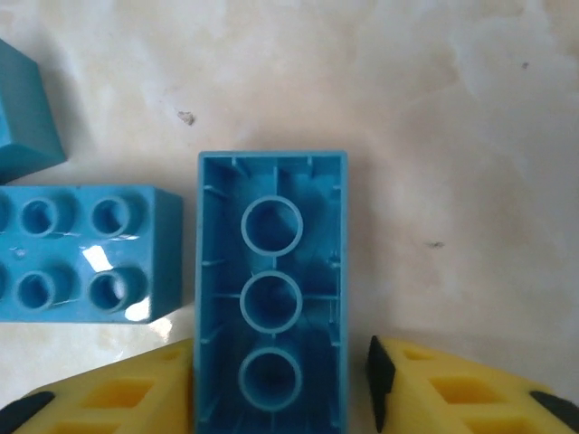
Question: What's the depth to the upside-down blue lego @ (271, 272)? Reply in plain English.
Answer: The upside-down blue lego @ (271, 272) is at a depth of 3.0 inches.

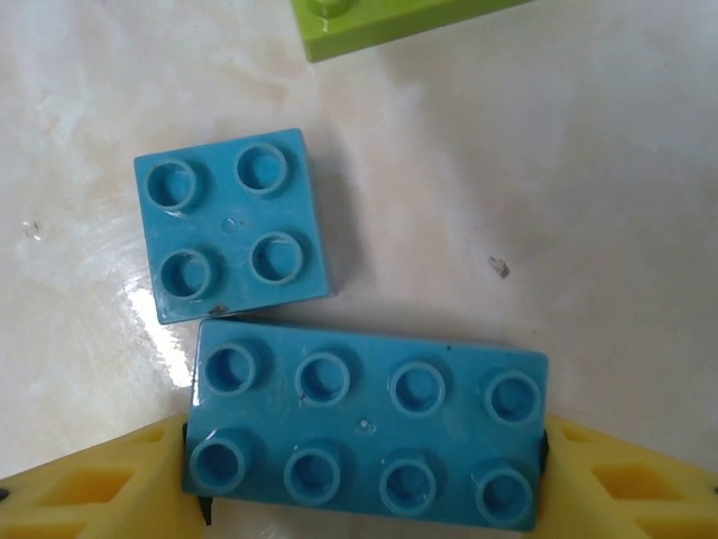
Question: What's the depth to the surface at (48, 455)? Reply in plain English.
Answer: The surface at (48, 455) is at a depth of 3.8 inches.

